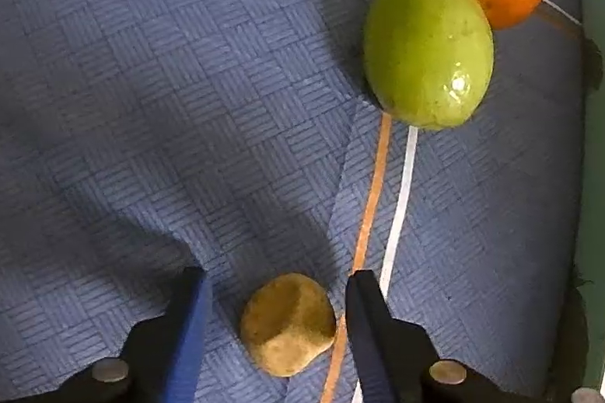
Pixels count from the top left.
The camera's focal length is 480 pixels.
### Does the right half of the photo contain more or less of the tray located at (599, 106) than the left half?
More

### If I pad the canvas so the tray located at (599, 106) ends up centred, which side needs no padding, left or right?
Left

